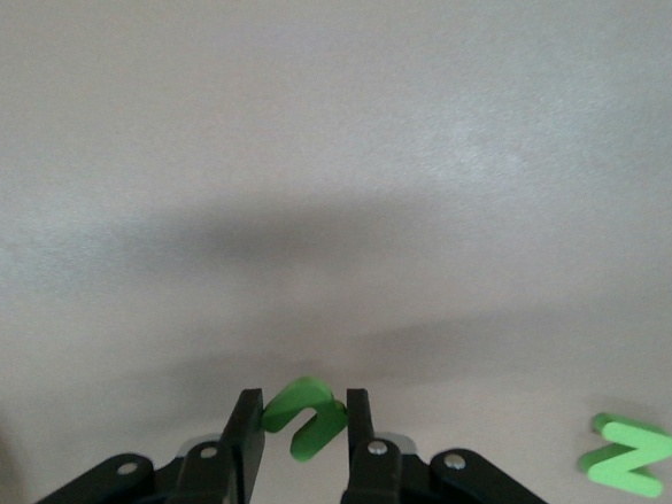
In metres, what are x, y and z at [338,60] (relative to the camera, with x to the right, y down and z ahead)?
(0.001, -0.081, 0.187)

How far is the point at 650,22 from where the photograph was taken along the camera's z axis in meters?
0.174

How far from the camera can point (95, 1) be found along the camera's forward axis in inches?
7.58

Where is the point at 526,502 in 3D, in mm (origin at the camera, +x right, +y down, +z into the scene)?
(40, 53, 94)

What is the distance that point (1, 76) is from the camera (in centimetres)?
20.1

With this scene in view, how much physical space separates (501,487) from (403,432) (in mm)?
113

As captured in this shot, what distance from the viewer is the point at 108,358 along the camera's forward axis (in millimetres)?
215

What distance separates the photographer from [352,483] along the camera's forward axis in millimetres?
99

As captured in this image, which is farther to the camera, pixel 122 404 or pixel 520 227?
pixel 122 404

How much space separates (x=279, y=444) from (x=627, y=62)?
225 mm

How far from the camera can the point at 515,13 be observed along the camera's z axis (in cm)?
17.8

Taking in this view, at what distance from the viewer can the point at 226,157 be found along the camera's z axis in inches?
7.75

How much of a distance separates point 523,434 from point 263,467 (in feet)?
0.405

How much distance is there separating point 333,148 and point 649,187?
0.132 metres

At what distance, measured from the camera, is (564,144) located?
0.184m

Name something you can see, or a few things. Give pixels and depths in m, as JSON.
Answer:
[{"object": "small green letter", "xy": [309, 426], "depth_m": 0.142}]
